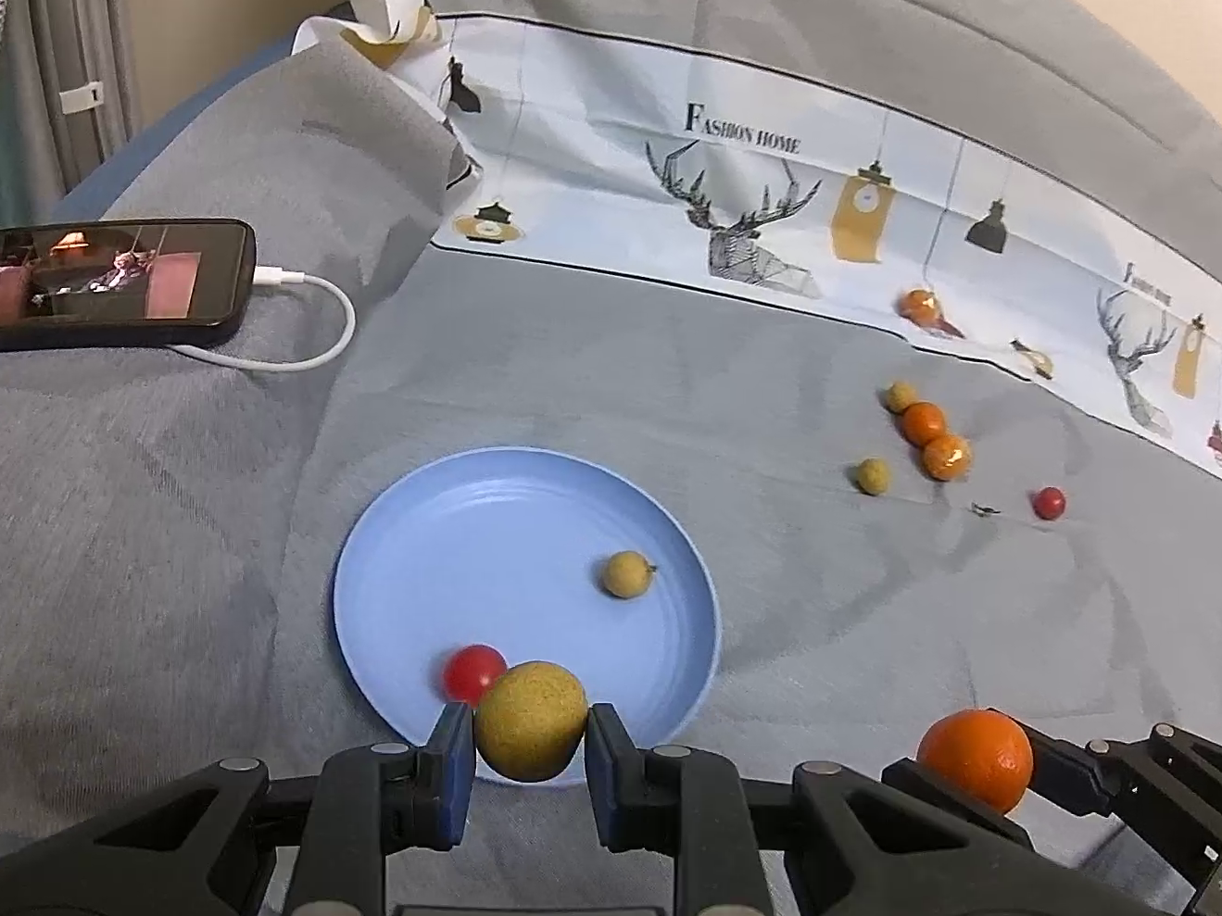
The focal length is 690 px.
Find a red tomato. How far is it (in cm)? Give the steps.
Pixel: (472, 667)
Edges: (449, 699), (491, 648)
Size in the image = sqrt((491 - 449)^2 + (699 - 648)^2) = 66 px
True size: about 3.1 cm
Depth = focal length * true size / size in the image = 690 * 3.1 / 66 = 32.4 cm
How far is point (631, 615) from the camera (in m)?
0.365
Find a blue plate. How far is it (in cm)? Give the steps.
Pixel: (487, 545)
Edges: (333, 594), (715, 598)
Size in the image = sqrt((715 - 333)^2 + (598 - 594)^2) = 382 px
True size: about 19.8 cm
Depth = focal length * true size / size in the image = 690 * 19.8 / 382 = 35.8 cm
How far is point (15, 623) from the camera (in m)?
0.148
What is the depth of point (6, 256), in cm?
21.5
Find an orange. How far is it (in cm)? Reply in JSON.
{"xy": [981, 750], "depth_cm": 15.9}
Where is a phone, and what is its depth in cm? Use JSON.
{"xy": [158, 282], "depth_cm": 23.3}
